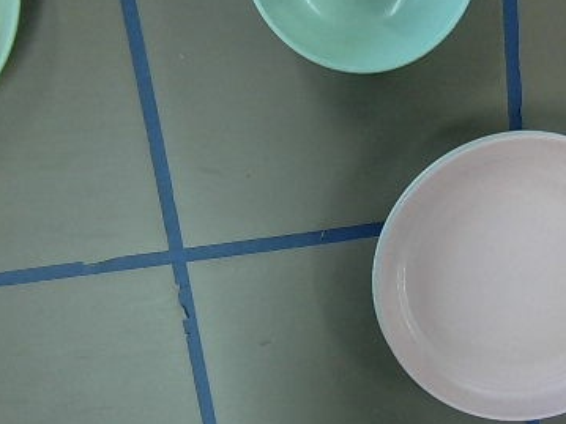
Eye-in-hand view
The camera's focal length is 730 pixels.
Input: Depth to the surface at column 68, row 104, please. (Unit: centimeters)
Output: 49.3 centimetres
Input: Please verify whether the lens is less than 83 centimetres from the surface at column 456, row 334.
Output: Yes
Input: Not the pixel distance, the real one: how far is the surface at column 29, row 407 from the surface at column 368, row 223, in centimeters?
Output: 27.7 centimetres
Input: How far is the surface at column 120, row 142 from me, looking through this camera, in centimeters?
Output: 49.7 centimetres
